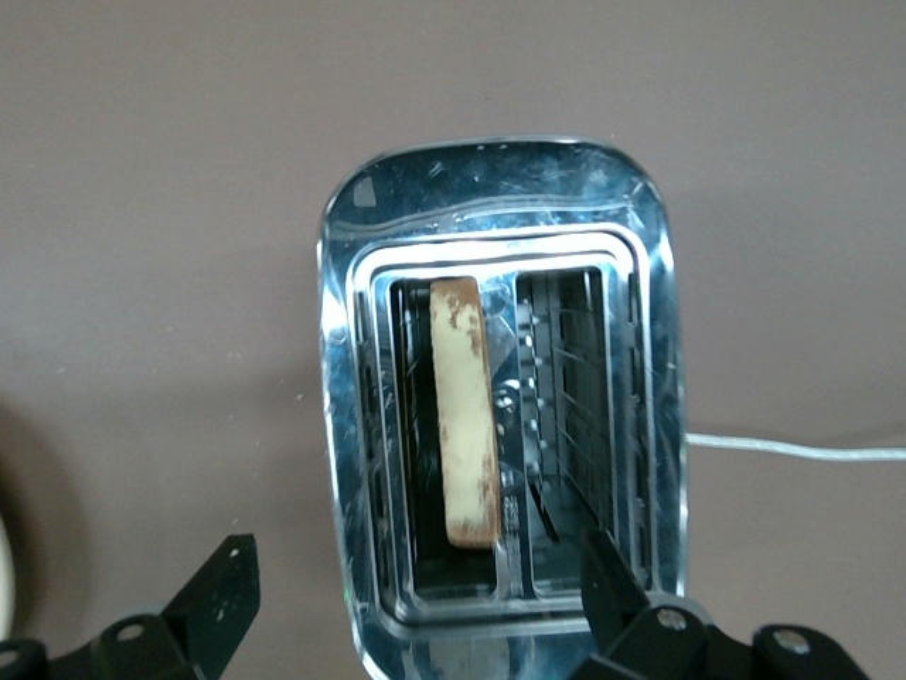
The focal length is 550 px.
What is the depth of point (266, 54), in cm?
39.2
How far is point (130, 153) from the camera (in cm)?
39.7
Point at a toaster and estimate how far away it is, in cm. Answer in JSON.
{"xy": [499, 183], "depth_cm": 22.0}
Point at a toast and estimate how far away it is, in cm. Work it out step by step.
Location: (466, 412)
Edges: (455, 280), (475, 547)
Apparent span = √((475 - 455)² + (547 - 280)²) = 268 px
Real span ≈ 10.4 cm
Distance = focal length × real span / apparent span = 550 × 10.4 / 268 = 21.3 cm
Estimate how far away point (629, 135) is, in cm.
39.5
